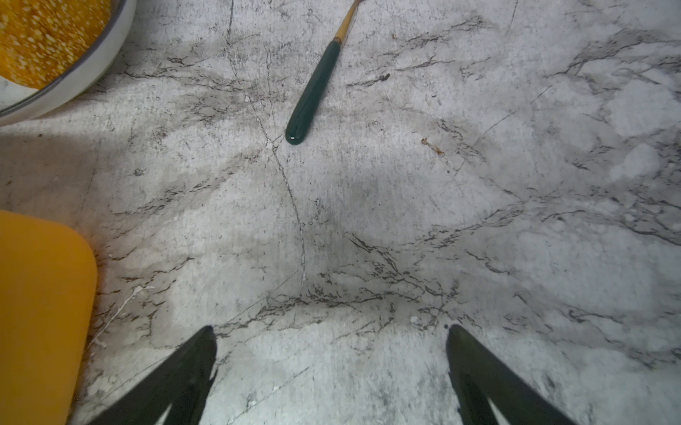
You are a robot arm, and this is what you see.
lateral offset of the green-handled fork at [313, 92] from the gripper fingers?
0.6 in left

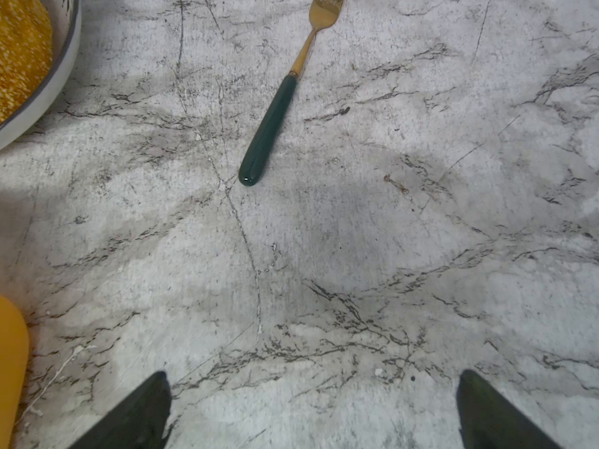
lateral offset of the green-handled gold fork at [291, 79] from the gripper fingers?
0.8 in left

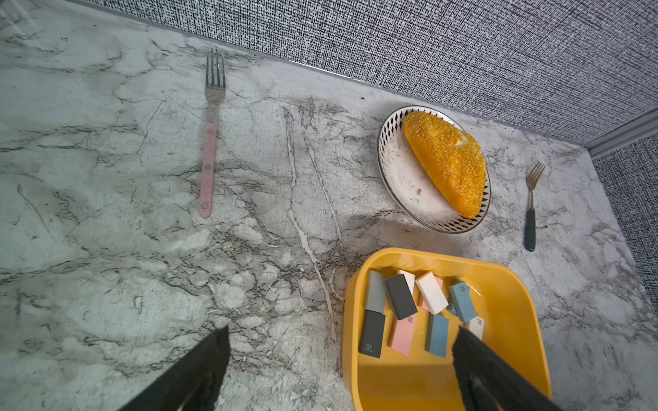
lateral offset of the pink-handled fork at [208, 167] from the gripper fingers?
5.9 in left

